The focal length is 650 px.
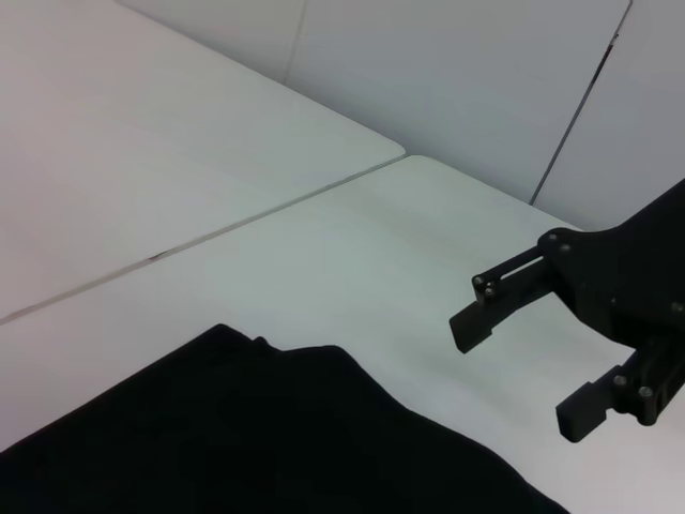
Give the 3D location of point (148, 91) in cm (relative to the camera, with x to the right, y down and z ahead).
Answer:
(-20.5, -18.5, 72.0)

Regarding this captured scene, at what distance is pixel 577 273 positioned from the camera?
0.30m

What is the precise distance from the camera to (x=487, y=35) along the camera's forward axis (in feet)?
2.51

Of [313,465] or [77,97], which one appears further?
[77,97]

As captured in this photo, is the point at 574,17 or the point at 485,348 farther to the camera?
the point at 574,17

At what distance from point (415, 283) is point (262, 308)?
152 mm

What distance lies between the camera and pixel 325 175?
0.68 meters

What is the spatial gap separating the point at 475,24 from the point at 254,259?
0.45m

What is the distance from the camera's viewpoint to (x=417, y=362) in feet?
1.47

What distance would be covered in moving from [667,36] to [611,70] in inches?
2.40

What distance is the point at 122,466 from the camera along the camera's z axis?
0.30 metres

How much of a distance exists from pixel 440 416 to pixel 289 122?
46.4 cm

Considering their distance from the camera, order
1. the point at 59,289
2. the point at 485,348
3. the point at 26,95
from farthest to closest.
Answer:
the point at 26,95 → the point at 485,348 → the point at 59,289

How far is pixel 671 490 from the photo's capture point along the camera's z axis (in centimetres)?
41.3

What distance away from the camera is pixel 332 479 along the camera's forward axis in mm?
327

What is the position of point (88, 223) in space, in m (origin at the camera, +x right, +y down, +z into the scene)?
(-0.176, -0.026, 0.467)

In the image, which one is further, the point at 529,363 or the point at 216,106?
the point at 216,106

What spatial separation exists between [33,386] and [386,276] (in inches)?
11.28

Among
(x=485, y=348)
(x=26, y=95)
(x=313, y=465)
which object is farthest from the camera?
(x=26, y=95)

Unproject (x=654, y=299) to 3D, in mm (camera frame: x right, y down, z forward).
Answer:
(133, 16, 275)

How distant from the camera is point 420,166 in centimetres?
78.9

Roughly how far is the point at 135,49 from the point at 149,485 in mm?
668

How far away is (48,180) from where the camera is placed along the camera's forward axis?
1.640 ft
